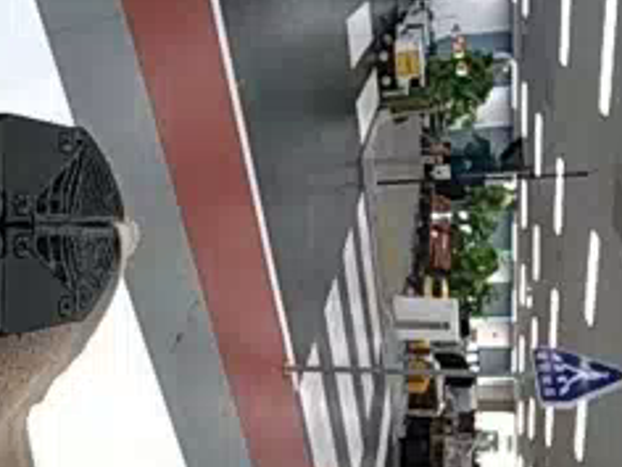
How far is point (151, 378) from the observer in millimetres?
668

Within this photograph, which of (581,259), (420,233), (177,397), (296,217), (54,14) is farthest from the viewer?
(420,233)

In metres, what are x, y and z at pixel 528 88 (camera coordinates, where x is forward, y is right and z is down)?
(11.457, 4.404, -2.941)

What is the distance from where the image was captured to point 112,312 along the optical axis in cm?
59.8

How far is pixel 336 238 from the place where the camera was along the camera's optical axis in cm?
534.9

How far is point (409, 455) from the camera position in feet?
30.107

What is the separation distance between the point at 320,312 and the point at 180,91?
8.603 feet

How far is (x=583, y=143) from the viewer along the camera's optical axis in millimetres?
7089

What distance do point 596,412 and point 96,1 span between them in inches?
280.33

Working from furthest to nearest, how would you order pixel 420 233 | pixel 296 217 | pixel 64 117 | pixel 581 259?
pixel 420 233
pixel 581 259
pixel 296 217
pixel 64 117

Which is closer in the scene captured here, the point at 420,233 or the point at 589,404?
the point at 589,404

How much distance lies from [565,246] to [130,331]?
8.674 m

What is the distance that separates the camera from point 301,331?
13.669 feet

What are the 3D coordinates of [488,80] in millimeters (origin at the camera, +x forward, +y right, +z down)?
(9133, 2869, -2469)

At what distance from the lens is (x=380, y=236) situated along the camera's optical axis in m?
7.818

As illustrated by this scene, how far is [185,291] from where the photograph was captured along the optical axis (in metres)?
2.497

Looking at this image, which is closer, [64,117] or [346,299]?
[64,117]

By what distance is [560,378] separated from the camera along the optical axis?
10.409 ft

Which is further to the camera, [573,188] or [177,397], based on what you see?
[573,188]

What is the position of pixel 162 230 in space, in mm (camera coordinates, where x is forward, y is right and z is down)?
(2328, -605, -12)

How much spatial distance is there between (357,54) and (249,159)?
409.8 cm

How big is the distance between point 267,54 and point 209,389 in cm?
217.7

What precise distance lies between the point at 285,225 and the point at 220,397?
147.5 centimetres
